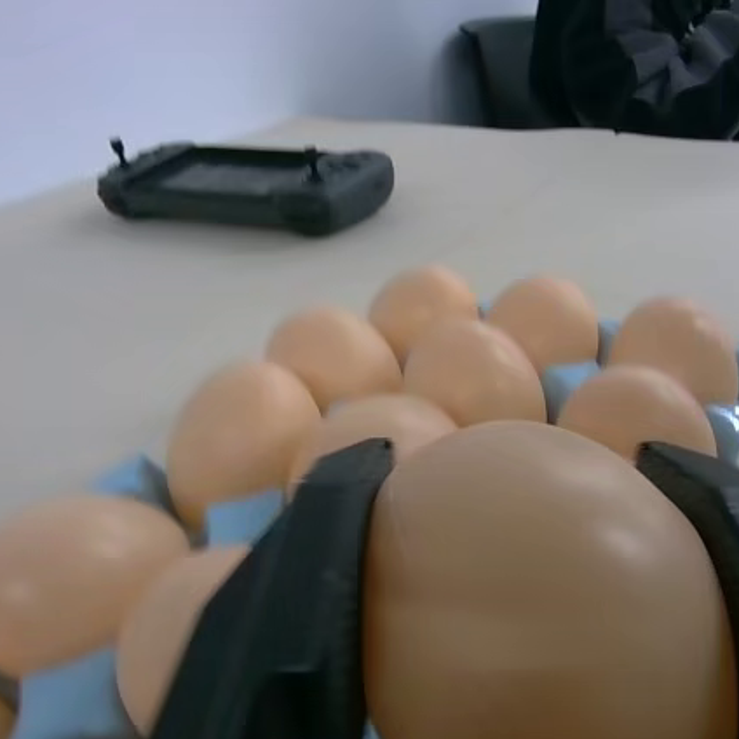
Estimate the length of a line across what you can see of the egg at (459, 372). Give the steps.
True span ≈ 4.2 cm
Edge pixels: (404, 376), (534, 368)
Apparent span = √((534 - 404)² + (376 - 368)²) = 130 px
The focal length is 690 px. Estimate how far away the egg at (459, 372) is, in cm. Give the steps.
Distance from the camera = focal length × true span / apparent span = 690 × 4.2 / 130 = 22.3 cm
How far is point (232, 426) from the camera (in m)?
0.185
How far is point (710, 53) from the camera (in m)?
0.835
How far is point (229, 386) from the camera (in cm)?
19.2
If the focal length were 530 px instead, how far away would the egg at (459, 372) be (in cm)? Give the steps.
Distance from the camera = focal length × true span / apparent span = 530 × 4.2 / 130 = 17.1 cm
